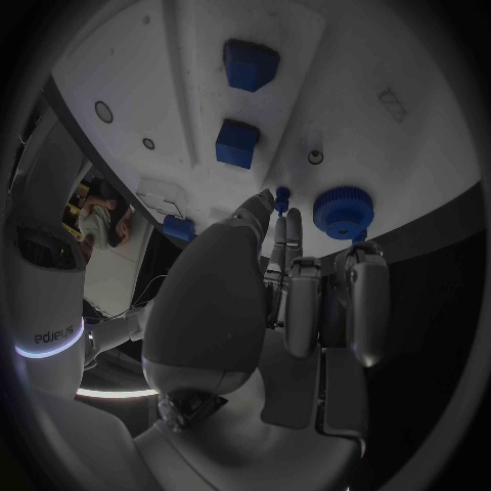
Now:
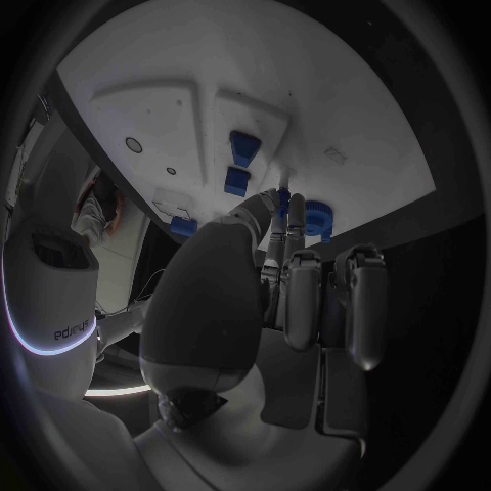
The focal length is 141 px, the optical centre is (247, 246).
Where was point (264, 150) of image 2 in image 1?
[285, 78]
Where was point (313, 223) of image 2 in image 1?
[348, 219]
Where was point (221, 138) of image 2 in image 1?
[209, 62]
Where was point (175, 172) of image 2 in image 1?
[153, 145]
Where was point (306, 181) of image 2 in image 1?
[346, 151]
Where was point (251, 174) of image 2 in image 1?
[260, 132]
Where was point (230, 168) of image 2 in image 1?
[227, 121]
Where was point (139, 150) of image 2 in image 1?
[110, 119]
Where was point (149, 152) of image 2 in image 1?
[120, 119]
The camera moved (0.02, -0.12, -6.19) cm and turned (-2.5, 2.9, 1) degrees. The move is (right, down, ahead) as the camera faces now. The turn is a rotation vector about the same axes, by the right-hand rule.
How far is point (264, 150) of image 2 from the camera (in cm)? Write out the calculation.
In image 1: (285, 78)
Lens distortion: too large to triangulate
Estimated depth ≈ 10.5 cm
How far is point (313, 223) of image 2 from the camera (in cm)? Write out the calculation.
In image 1: (348, 219)
Lens distortion: too large to triangulate
Estimated depth ≈ 17.1 cm
